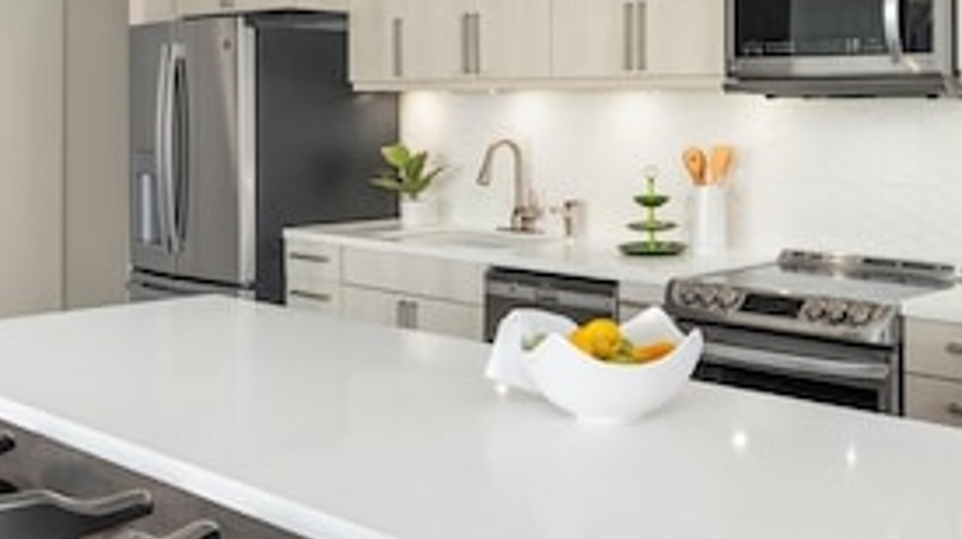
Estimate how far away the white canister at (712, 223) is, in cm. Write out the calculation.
Opposite edges: (709, 184), (709, 254)
Physical span ≈ 24.3 cm
Span in the image = 254 - 184 = 70 px
Focal length ≈ 1300 px
Depth = focal length * physical span / span in the image = 1300 * 24.3 / 70 = 451.3 cm
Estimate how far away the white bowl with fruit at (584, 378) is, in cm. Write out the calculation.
Opposite edges: (484, 370), (698, 366)
Physical span ≈ 34.4 cm
Span in the image = sqrt((698 - 484)^2 + (370 - 366)^2) = 214 px
Depth = focal length * physical span / span in the image = 1300 * 34.4 / 214 = 209.0 cm
